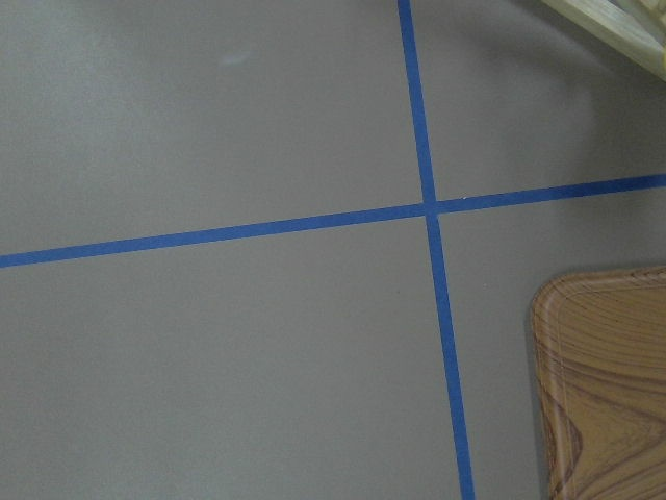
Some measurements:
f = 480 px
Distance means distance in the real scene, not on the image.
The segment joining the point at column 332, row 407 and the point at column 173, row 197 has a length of 0.21 m.
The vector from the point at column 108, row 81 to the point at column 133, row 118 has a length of 0.04 m.
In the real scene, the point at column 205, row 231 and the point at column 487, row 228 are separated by 0.22 m, point to point.
